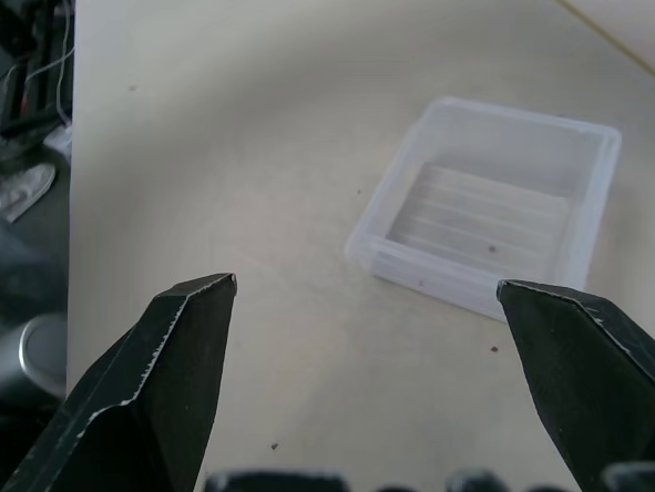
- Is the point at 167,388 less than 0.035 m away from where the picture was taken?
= no
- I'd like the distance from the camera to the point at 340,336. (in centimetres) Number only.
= 20.9
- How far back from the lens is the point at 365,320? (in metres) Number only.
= 0.211
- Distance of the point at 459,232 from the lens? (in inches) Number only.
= 9.0
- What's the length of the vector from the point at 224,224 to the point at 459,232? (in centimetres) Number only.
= 13.5
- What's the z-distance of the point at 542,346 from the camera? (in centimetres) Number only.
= 8.5
